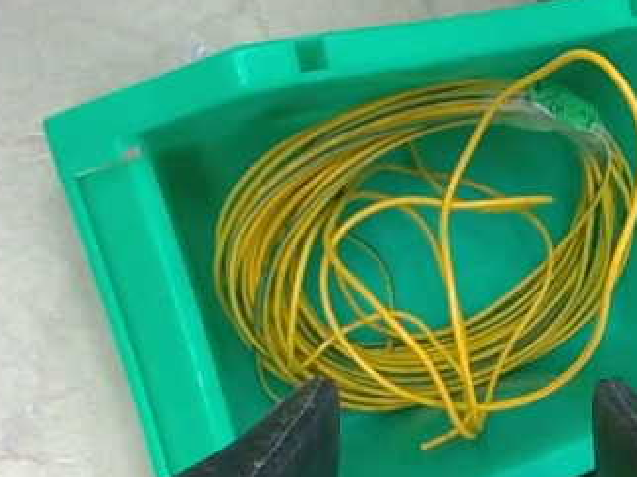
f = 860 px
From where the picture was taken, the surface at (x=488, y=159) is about 284mm away.
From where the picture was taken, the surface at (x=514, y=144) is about 286mm away.
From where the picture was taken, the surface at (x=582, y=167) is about 266mm away.
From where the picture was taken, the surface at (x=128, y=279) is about 226mm away.
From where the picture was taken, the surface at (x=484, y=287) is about 286mm away.
